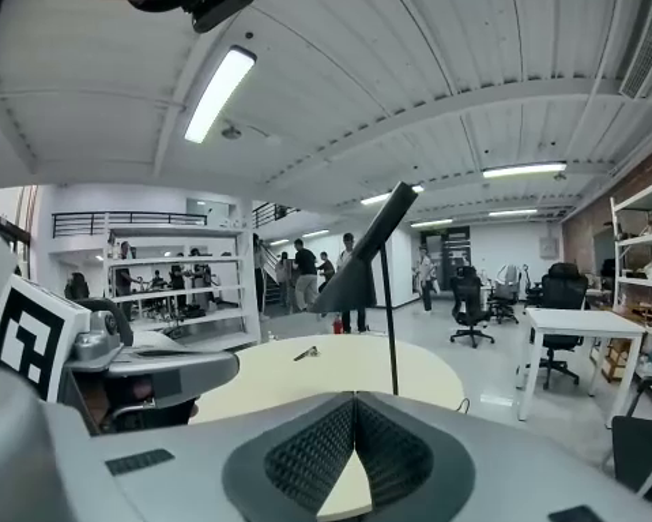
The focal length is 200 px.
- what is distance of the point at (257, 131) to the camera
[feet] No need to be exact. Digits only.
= 7
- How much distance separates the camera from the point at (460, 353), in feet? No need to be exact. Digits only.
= 7
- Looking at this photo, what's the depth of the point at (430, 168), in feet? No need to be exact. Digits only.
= 11
